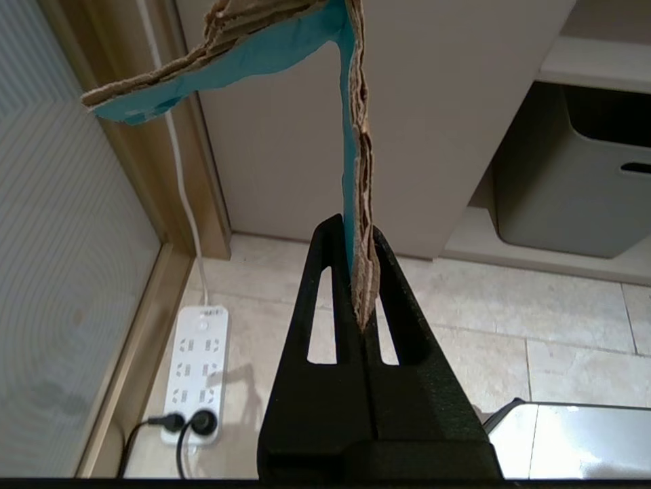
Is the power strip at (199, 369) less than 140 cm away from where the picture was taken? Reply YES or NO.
YES
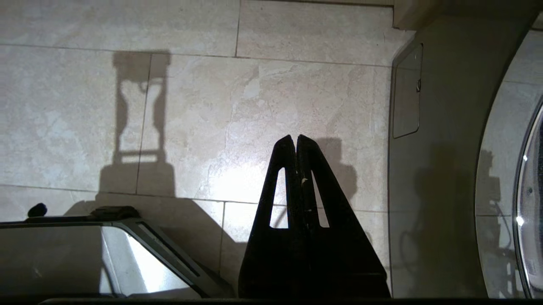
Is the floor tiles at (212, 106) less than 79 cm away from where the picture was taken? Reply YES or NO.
YES
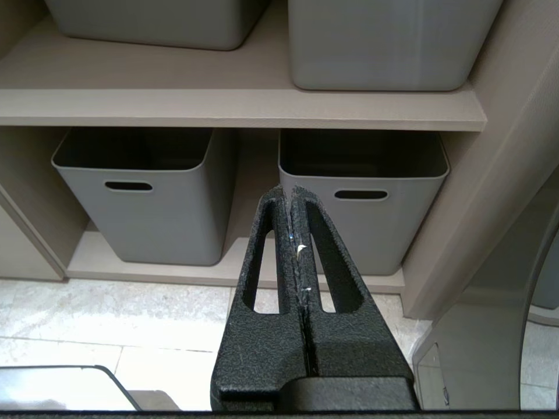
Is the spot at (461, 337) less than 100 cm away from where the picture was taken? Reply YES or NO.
YES
